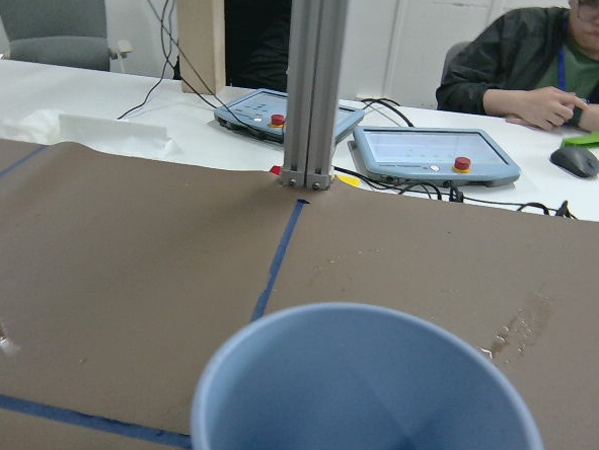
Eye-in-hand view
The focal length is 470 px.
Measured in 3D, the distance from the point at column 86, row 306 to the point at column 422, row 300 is 31.3 centimetres.
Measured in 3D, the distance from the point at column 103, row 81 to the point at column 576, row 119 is 121.2 centimetres.
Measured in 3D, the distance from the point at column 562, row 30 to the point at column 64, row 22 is 193.8 centimetres.
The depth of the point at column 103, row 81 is 126.5 centimetres.
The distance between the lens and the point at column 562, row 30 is 124.8 centimetres.
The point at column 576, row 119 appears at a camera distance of 114.0 centimetres.
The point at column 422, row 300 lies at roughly 45.6 centimetres from the camera.
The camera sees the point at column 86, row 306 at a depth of 42.2 centimetres.
